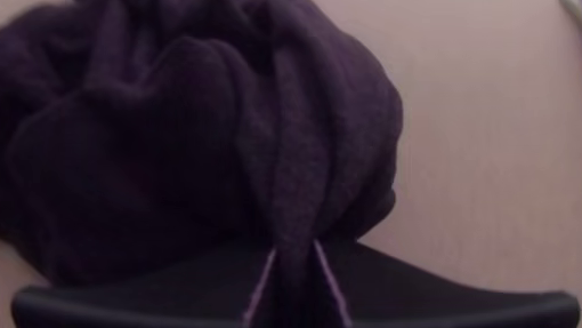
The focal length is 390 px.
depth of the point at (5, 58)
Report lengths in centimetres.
18.0 centimetres
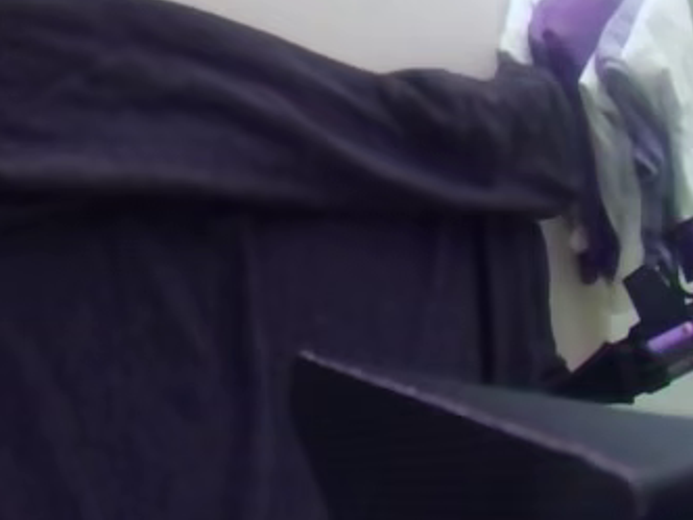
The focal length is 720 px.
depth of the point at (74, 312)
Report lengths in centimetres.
26.7 centimetres
